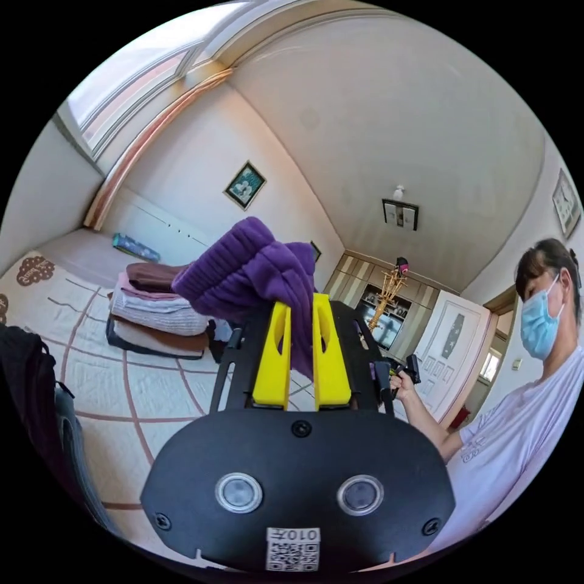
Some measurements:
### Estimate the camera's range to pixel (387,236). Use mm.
3479 millimetres

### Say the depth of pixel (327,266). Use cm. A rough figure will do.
513 centimetres

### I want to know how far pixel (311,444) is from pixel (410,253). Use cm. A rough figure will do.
459 centimetres

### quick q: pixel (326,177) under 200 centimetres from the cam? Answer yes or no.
no

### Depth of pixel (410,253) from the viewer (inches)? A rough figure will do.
137 inches

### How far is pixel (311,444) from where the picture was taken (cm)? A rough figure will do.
4 centimetres

